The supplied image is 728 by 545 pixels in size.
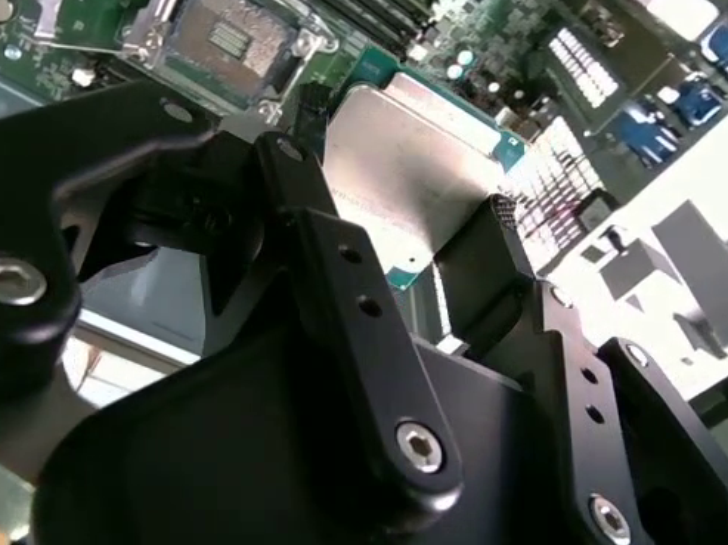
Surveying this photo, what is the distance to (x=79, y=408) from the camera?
68 millimetres

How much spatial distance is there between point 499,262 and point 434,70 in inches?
8.86

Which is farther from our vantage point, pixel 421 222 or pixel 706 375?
pixel 706 375

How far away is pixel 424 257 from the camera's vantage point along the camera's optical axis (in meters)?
0.17

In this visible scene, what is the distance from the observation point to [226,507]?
6.0 centimetres

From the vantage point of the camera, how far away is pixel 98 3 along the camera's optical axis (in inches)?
12.32

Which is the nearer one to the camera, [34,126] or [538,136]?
[34,126]

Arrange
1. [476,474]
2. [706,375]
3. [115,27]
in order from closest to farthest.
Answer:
[476,474] → [115,27] → [706,375]

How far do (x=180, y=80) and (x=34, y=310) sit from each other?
308 millimetres

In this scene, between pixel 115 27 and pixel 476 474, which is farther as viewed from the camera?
pixel 115 27

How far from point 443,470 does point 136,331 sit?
0.705ft

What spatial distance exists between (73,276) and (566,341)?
0.271 feet

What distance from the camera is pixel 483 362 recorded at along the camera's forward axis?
12.6 cm

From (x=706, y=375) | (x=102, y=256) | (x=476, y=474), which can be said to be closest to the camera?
(x=476, y=474)

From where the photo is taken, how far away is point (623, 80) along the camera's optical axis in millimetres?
245

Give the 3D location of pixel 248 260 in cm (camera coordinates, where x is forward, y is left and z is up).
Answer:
(10.8, 2.1, 0.2)

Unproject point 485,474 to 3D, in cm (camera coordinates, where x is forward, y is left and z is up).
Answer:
(8.1, -1.7, -2.8)

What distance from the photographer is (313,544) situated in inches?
2.42

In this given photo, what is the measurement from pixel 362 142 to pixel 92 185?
0.08 metres

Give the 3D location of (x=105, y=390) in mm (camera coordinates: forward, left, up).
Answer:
(553, 248, -114)

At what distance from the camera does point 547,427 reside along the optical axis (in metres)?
0.09

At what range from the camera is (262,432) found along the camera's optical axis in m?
0.07

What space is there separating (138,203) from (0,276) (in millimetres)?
44
